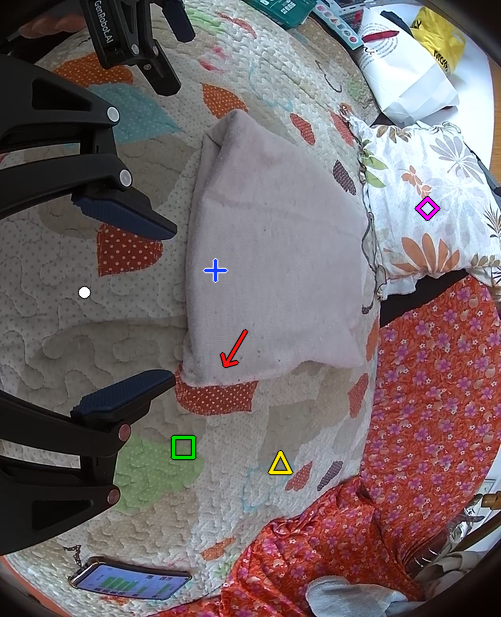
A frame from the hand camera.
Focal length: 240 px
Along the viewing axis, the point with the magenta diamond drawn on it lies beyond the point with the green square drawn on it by 160 millimetres.
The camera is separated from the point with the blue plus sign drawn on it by 154 millimetres.
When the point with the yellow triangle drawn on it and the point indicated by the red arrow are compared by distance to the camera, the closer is the point indicated by the red arrow.
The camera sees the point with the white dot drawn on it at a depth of 122 millimetres.
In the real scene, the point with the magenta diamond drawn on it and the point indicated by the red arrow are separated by 491 millimetres, point to point.
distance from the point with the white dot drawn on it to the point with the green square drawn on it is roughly 143 millimetres
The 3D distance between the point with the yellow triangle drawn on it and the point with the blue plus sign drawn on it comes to 264 millimetres.
